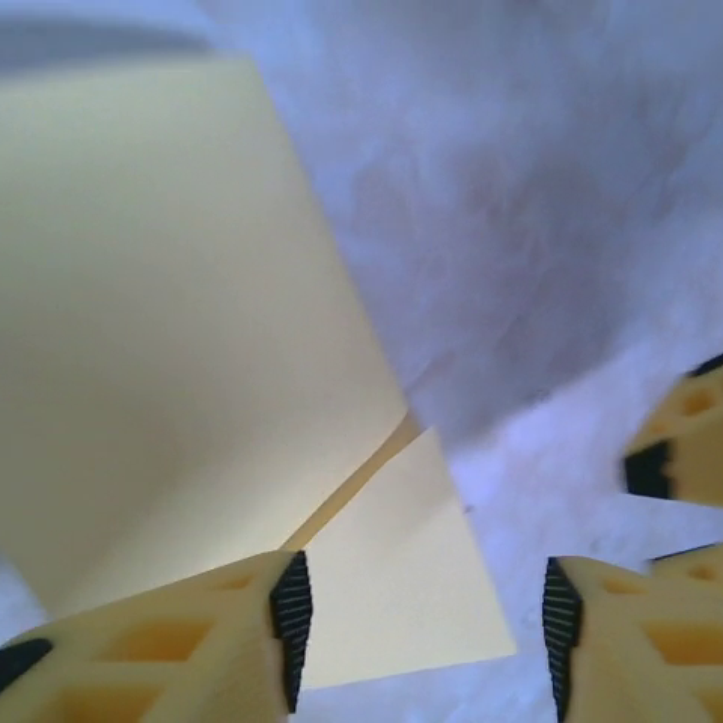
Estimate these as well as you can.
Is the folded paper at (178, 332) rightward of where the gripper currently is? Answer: no
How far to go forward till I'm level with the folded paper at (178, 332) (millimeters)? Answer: Looking down the gripper's axis, the fingertips are behind the folded paper at (178, 332) by 58 mm.
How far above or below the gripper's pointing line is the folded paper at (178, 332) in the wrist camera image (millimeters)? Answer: In the gripper frame, the vertical correction needed to align with the folded paper at (178, 332) is 19 mm up.
